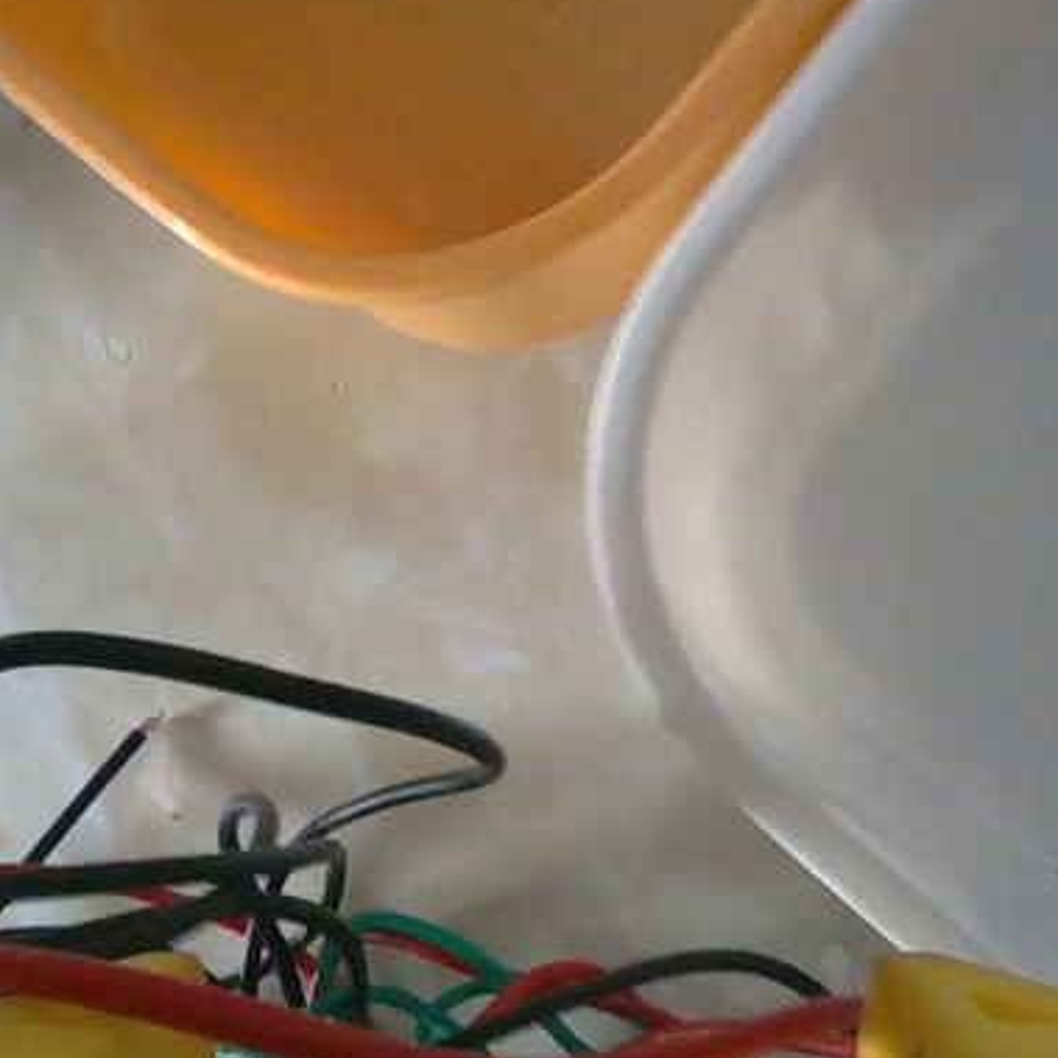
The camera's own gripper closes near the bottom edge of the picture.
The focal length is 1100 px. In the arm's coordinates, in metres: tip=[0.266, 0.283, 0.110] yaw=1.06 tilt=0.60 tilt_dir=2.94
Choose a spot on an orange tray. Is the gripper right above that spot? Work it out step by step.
Orange tray: at (448, 124)
Going straight down, the gripper lands at: (538, 1010)
Offset right in the image ≈ -0.036 m
Offset up in the image ≈ 0.137 m
Image right, in the arm's axes = (cos(yaw), sin(yaw)) = (cos(1.06), sin(1.06)) = (0.489, 0.872)
Image up, in the arm's axes = (-sin(yaw), cos(yaw)) = (-0.872, 0.489)
Move = offset right · image right + offset up · image up = -0.036 · (0.489, 0.872) + 0.137 · (-0.872, 0.489) = (-0.137, 0.036) m
New position = tip + move = (0.266, 0.283) + (-0.137, 0.036) = (0.129, 0.319) m
Length of the move = √((-0.137)² + 0.036²) = 0.142 m
Lined up (within 0.02 m)? 0.142 ≥ 0.02, so no
